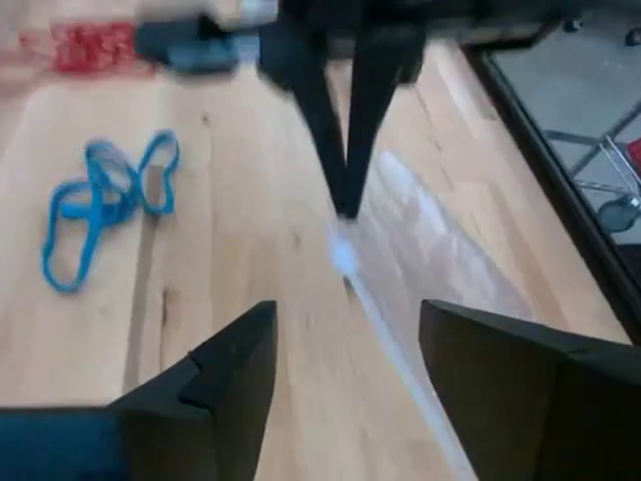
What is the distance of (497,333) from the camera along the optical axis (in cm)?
7.9

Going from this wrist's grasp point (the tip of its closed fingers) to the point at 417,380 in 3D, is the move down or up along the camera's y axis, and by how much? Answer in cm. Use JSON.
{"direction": "down", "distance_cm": 6.6}

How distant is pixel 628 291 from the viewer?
0.346 metres

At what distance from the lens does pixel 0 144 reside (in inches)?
11.01

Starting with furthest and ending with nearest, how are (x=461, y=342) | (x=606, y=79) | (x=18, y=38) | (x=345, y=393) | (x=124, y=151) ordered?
(x=606, y=79)
(x=18, y=38)
(x=124, y=151)
(x=345, y=393)
(x=461, y=342)

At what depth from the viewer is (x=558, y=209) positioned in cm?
40.7

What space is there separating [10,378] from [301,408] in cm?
14.4

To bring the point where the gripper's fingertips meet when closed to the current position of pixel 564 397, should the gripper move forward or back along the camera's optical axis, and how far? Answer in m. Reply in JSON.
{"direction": "back", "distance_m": 0.050}

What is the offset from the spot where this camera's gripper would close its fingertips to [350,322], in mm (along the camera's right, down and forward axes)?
(12, 33, 165)

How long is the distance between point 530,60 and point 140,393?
292.4cm

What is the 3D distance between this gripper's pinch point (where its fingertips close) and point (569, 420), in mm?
58

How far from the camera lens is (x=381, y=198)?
1.152 ft

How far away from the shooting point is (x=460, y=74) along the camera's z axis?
0.523 meters

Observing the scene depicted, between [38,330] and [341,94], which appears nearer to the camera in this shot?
[38,330]

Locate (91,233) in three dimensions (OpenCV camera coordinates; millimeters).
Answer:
(-136, -4, 253)

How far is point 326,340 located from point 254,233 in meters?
0.088

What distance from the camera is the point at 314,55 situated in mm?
184

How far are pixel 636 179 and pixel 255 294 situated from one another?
4.296 ft

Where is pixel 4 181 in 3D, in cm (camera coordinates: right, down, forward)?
(-19.8, -3.7, 26.4)

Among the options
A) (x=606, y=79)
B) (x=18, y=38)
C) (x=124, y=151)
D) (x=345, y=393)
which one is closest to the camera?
(x=345, y=393)

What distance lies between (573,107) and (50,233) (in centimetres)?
260.5

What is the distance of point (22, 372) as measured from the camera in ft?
0.671

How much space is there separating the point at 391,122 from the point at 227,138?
167mm

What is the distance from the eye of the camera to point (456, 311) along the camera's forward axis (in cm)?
9.5

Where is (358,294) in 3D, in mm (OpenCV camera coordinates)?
(25, 36, 289)

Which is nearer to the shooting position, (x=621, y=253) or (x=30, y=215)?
(x=30, y=215)

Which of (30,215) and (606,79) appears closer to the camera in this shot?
(30,215)
